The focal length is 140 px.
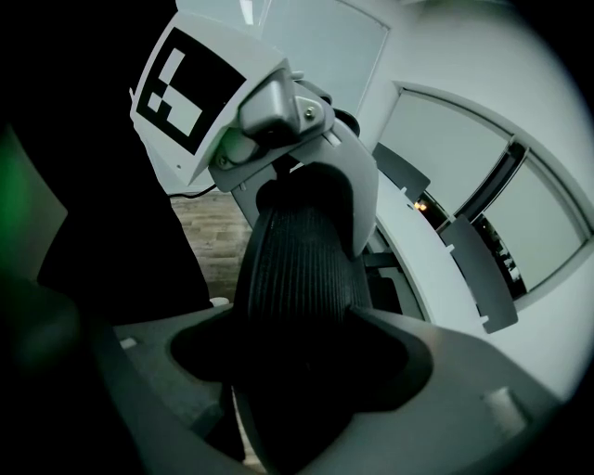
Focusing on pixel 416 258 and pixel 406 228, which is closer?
pixel 416 258

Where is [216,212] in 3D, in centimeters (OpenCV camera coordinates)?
(-93.3, -26.6, 144.8)

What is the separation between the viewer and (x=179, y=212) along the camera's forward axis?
1.30 meters

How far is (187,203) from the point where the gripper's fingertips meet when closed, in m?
1.91

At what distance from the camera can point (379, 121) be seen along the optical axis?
1278 mm

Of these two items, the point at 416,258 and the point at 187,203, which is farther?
the point at 187,203

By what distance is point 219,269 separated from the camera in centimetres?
109.5

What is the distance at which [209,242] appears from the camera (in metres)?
1.21

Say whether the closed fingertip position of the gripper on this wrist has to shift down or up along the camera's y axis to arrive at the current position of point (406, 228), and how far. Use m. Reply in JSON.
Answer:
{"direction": "up", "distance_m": 0.100}

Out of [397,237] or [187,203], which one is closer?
[397,237]

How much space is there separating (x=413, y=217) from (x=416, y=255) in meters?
0.40

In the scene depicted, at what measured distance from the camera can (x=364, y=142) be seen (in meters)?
1.49

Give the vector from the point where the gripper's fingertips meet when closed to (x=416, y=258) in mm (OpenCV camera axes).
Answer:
(623, 63, 493)

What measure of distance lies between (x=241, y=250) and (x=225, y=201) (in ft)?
2.47

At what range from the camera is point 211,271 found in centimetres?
106.3

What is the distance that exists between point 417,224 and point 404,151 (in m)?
0.96

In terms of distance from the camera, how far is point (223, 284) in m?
1.03

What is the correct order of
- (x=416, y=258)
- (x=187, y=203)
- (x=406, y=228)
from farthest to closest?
(x=187, y=203) > (x=406, y=228) > (x=416, y=258)

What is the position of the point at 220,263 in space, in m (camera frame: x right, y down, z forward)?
(-0.692, 0.238, 1.131)

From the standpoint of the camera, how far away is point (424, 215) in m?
1.03

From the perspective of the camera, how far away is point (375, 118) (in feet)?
4.10

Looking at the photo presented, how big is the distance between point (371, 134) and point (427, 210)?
114.7cm

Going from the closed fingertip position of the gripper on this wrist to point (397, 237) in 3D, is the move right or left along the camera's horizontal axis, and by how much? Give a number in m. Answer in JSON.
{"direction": "right", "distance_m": 0.546}

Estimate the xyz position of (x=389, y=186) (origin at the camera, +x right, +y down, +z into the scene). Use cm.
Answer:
(81.2, -44.1, 108.3)

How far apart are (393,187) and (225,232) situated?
66.08 inches

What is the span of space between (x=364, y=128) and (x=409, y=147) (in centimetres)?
59.4

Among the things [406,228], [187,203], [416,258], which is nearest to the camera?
[416,258]
